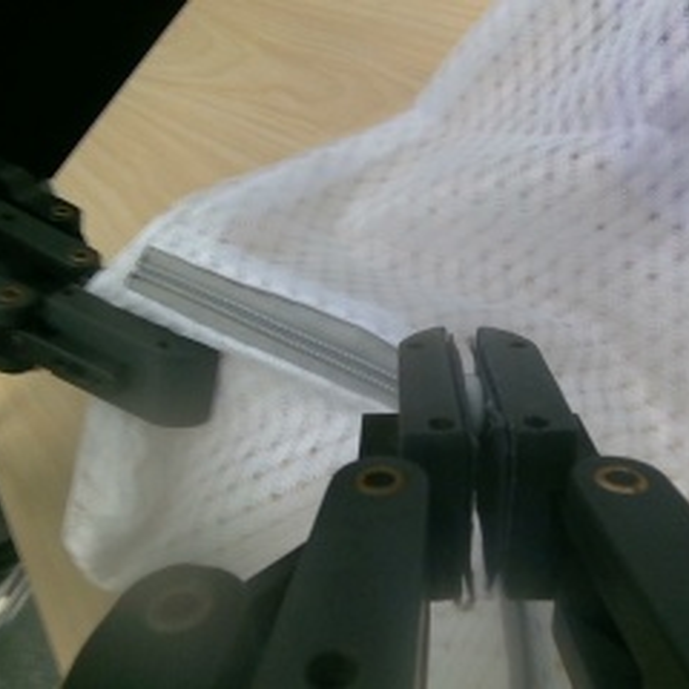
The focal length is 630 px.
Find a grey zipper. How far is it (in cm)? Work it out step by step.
Location: (274, 322)
Edge pixels: (258, 347), (280, 297)
Span in the image = √((280 - 258)² + (347 - 297)²) = 55 px
Actual span ≈ 1.1 cm
Distance from the camera = focal length × actual span / span in the image = 630 × 1.1 / 55 = 12.6 cm
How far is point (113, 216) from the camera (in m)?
0.36
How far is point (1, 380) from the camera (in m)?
0.35
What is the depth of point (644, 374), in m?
0.15
